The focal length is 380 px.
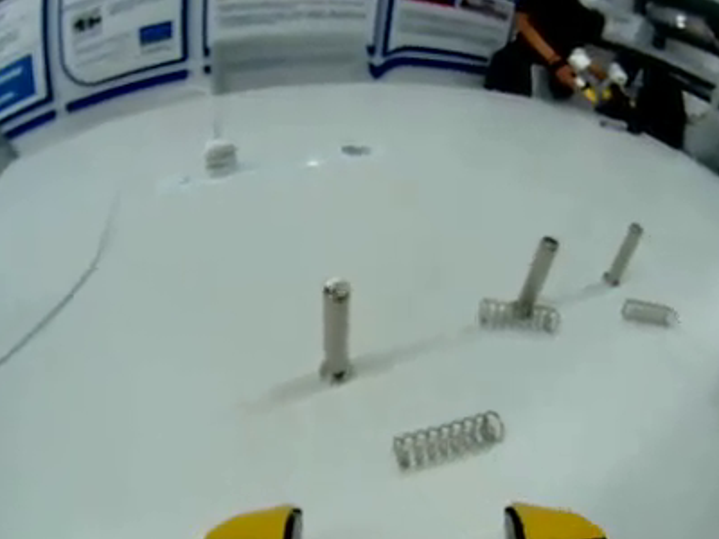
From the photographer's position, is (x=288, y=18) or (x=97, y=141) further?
(x=288, y=18)

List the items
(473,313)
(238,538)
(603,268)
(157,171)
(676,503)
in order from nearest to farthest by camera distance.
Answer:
(238,538) < (676,503) < (473,313) < (603,268) < (157,171)

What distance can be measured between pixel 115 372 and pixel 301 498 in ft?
0.441

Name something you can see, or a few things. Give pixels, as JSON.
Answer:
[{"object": "person", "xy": [552, 0]}]

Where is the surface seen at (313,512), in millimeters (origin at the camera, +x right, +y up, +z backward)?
(-21, -100, -134)

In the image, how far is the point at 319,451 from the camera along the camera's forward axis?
0.519 feet

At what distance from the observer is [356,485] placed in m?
0.145

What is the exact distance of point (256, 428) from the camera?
167 mm

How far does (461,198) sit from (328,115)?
361 millimetres

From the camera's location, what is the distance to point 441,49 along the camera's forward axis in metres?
2.141

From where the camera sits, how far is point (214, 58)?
0.820 metres

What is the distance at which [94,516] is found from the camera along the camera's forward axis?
0.387 ft

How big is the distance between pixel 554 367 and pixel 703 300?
9.96 inches

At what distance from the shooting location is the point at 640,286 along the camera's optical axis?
28.3cm

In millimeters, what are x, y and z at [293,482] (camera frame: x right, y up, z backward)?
(-31, -91, -145)

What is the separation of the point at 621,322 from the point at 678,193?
62.7 centimetres

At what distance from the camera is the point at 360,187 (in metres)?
0.382

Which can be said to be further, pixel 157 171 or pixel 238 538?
pixel 157 171
